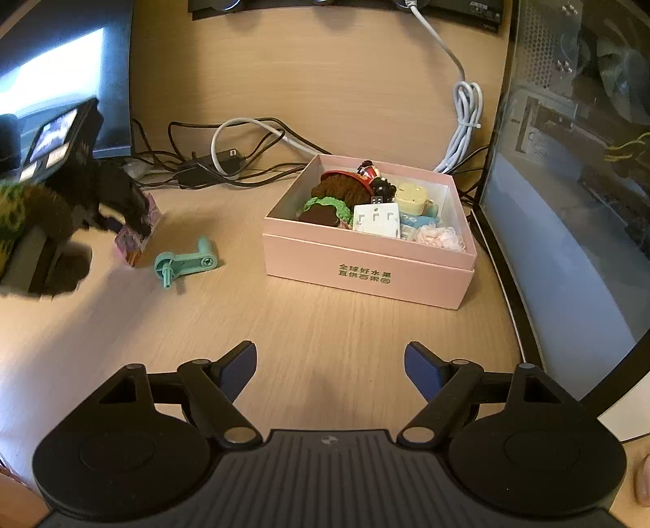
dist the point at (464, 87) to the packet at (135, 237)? In the real scene, the point at (464, 87) and the packet at (135, 237) are separated by 470 mm, point to point.
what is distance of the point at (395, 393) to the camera From the lens, the point at (395, 393) is about 221 mm away.
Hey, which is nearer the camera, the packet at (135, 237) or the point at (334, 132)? Of the packet at (135, 237) and the point at (334, 132), the shallower in depth is the packet at (135, 237).
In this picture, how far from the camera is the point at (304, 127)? From the viewpoint of this photo, the point at (304, 127) is 463 mm away.
